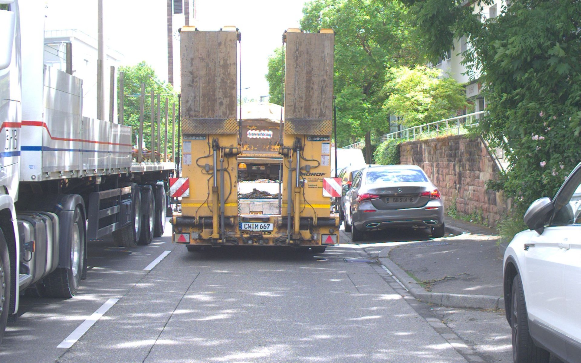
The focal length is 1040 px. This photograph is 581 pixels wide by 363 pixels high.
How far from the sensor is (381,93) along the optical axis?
4685cm

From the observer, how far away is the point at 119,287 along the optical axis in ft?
41.5

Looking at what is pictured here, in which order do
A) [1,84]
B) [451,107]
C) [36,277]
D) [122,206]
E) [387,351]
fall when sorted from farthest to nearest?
[451,107] → [122,206] → [36,277] → [387,351] → [1,84]

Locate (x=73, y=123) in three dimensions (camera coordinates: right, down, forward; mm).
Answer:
(-2220, -557, 10727)

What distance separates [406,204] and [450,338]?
10209mm

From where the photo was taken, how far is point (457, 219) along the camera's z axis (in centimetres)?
2395

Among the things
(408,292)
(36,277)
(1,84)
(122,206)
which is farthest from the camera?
(122,206)

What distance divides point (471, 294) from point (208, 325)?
3047 millimetres

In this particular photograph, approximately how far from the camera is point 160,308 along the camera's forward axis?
10.9 m

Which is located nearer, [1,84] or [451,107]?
[1,84]

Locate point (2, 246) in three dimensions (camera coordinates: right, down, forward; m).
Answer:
(-2.19, 0.53, 7.93)

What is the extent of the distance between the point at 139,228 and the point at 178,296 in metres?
5.04

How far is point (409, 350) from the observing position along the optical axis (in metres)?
8.53

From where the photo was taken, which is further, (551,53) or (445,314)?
(551,53)

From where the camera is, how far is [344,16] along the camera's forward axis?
137ft

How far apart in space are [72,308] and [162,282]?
246cm

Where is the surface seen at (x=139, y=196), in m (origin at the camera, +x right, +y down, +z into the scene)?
(-2.37, 0.30, 16.48)

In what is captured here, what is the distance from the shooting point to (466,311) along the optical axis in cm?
1066

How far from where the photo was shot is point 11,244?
8.22 metres

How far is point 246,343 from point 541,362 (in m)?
2.73

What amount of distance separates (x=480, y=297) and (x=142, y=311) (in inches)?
139

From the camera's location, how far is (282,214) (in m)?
15.7

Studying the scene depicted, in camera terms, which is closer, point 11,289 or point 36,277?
point 11,289
